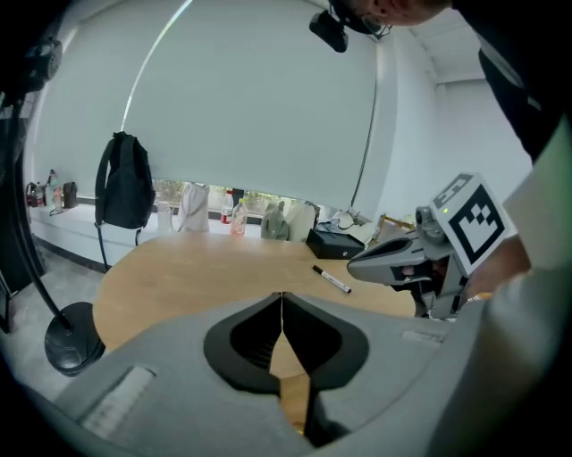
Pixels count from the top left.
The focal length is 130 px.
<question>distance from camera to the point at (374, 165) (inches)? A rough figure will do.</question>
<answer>36 inches, roughly.</answer>
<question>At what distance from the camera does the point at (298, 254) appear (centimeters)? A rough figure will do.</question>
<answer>54 centimeters from the camera.</answer>
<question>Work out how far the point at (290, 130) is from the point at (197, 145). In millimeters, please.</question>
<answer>Best guess: 563 millimeters.</answer>
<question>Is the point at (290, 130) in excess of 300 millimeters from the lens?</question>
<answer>Yes.</answer>
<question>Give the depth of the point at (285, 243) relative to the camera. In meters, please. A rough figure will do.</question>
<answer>0.62 meters, roughly.</answer>
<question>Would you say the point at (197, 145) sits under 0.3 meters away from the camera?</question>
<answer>No.</answer>
